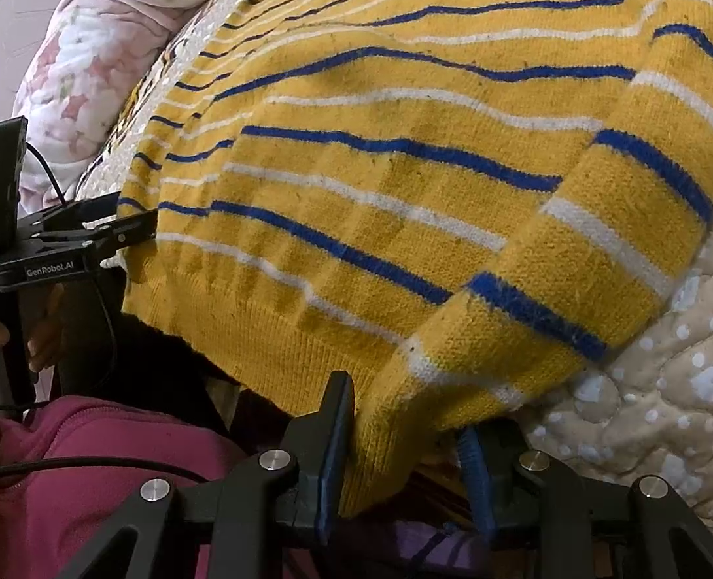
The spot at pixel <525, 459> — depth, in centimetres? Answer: Approximately 7.4 centimetres
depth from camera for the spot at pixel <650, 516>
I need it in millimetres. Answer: Approximately 52 millimetres
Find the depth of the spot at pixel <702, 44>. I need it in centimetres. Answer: Approximately 6.1 centimetres
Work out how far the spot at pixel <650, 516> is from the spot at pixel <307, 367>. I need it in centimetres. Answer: Approximately 12.1 centimetres
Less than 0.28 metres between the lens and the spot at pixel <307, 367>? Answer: Yes
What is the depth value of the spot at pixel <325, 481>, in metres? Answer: Approximately 0.075 metres
